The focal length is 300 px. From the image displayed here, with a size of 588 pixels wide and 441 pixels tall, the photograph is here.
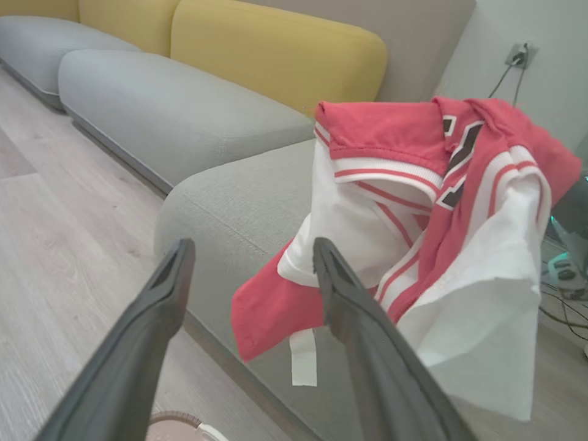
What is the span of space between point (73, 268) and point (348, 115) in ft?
2.72

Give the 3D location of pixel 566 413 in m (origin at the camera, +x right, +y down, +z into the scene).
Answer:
(0.692, 0.491, 0.798)

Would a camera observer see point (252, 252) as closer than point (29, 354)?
Yes

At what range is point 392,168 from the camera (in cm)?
16.5

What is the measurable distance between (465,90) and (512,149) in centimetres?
147.8

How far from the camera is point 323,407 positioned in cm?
45.0

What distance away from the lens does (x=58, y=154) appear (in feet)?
3.70

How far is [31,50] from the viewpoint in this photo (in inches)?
53.47

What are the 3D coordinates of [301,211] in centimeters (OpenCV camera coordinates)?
(1.2, -1.7, 52.7)

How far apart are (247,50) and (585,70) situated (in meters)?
1.33

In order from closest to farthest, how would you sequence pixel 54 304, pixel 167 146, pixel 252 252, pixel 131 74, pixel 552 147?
pixel 552 147 → pixel 252 252 → pixel 54 304 → pixel 167 146 → pixel 131 74

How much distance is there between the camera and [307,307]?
0.877ft

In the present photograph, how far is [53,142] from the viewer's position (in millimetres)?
1197

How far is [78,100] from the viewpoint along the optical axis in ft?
3.98

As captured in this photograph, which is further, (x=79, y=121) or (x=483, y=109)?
(x=79, y=121)

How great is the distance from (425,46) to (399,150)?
1.29 meters

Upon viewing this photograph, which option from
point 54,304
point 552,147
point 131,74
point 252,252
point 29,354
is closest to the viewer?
point 552,147

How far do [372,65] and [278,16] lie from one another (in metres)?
0.48

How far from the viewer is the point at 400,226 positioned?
0.589 feet

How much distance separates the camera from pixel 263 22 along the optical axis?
1286mm

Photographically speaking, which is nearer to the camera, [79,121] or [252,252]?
[252,252]

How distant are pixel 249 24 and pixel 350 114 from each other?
1.43 m

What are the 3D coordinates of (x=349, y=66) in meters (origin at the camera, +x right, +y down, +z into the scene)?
(0.207, -0.581, 1.135)
